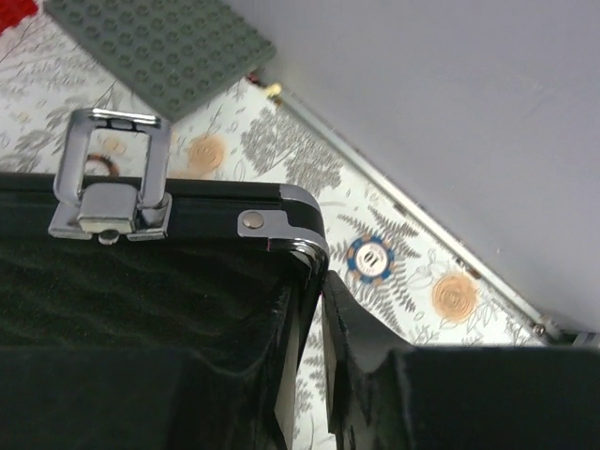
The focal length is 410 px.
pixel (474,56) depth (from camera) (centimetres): 22.0
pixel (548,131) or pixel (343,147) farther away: pixel (343,147)
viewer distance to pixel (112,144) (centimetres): 32.2
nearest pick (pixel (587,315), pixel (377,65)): pixel (377,65)
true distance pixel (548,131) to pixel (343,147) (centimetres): 16.8
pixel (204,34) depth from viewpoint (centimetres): 33.7
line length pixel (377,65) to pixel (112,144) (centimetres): 21.0
